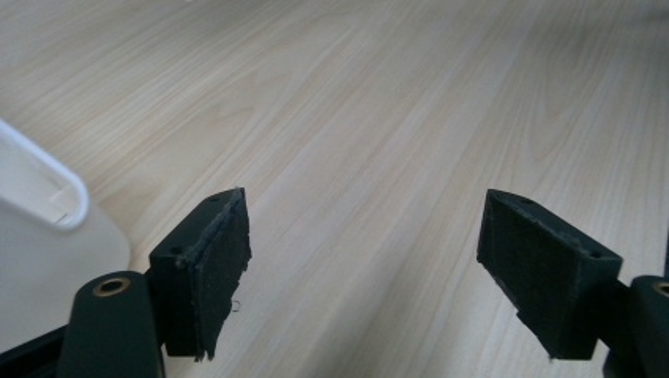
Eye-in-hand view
(1) Distance, pixel (280, 342) to pixel (355, 82)?
Options: 20.8 inches | 3.9 inches | 6.8 inches | 11.9 inches
Solution: 6.8 inches
(2) How far off is pixel (567, 151) from whoever took this picture?
Options: 3.7 inches | 8.0 inches
Solution: 8.0 inches
(3) What's the camera depth reading for pixel (649, 218)?
Options: 14.5 inches | 3.5 inches | 7.1 inches | 1.7 inches
Solution: 7.1 inches
(4) depth check: pixel (355, 82) vs pixel (237, 334), which is farther
Options: pixel (355, 82) | pixel (237, 334)
Solution: pixel (355, 82)
(5) I'd like the distance from the camera to pixel (280, 342).
Options: 1.6 inches | 5.9 inches | 3.8 inches | 2.4 inches
Solution: 5.9 inches
(6) 2 inches: is pixel (538, 334) farther than that from the camera?
Options: No | Yes
Solution: Yes
(7) In this picture, how far from the camera is pixel (461, 197)?
Options: 33.6 inches | 7.4 inches | 15.8 inches
Solution: 7.4 inches
